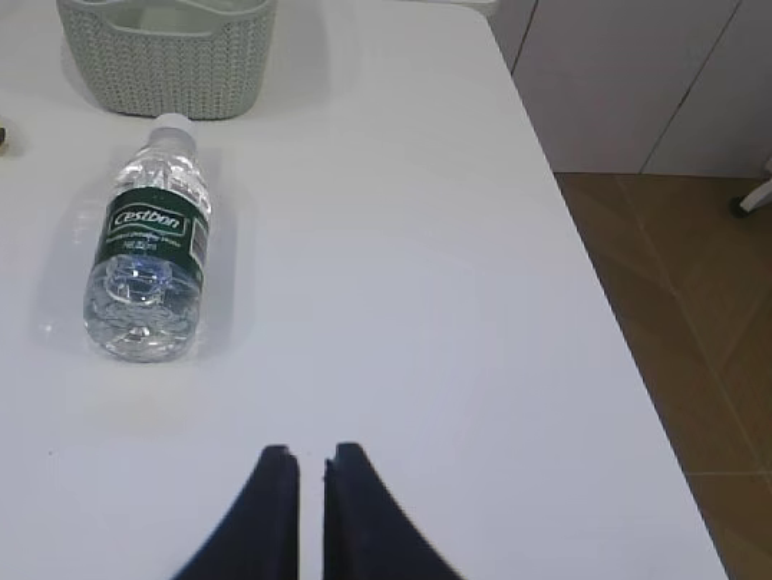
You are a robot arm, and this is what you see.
gripper has to go left to reach the basket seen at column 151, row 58? Return a boolean. Answer: True
Which way is the bottle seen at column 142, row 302 from the fingertips, left or right, and how far? Report lengths in millimeters. Reply in plain English. Answer: Close to 80mm left.
How far does the camera sit from the basket? Report lengths in millimeters. Reply in plain English. Answer: Maybe 483mm.
Ignoring left-right and up-down, how far ahead of the fingers along the tool axis is the bottle? Report lengths in millimeters. Reply in plain English. Answer: 230mm forward.
